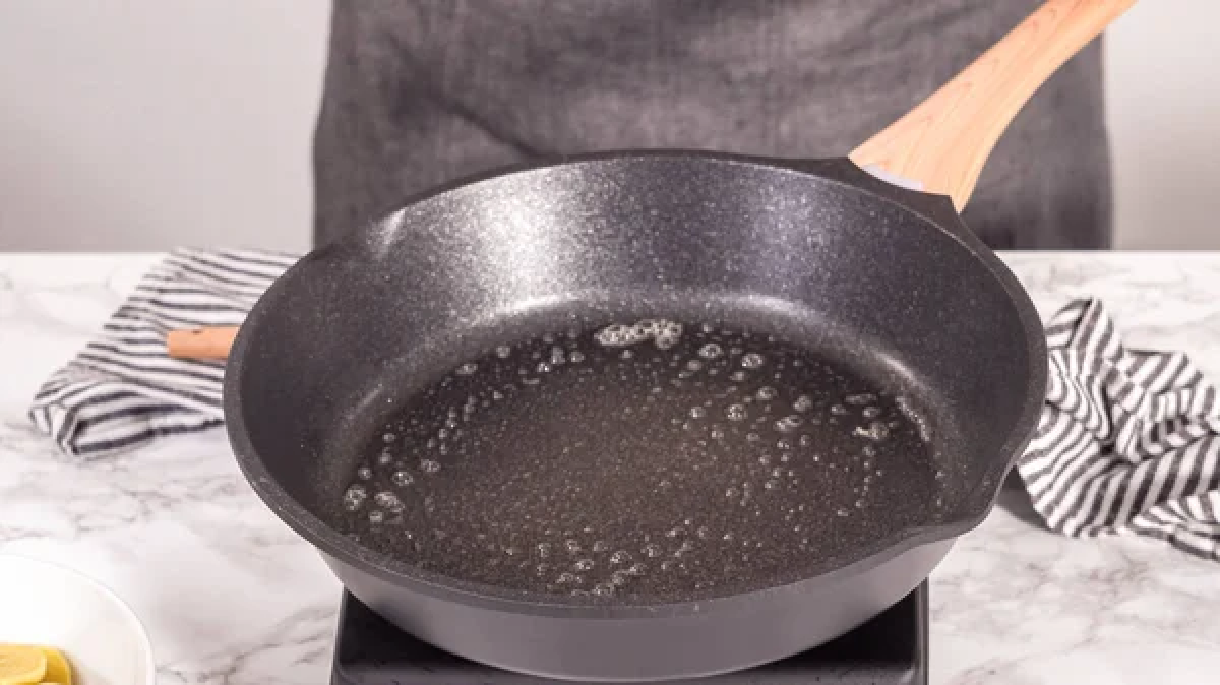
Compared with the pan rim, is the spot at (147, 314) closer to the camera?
no
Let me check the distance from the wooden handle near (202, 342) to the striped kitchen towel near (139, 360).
3.6 centimeters
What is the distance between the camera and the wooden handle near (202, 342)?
104.4 centimeters
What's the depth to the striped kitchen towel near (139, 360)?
106.4 centimeters
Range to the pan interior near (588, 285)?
102.2 centimeters
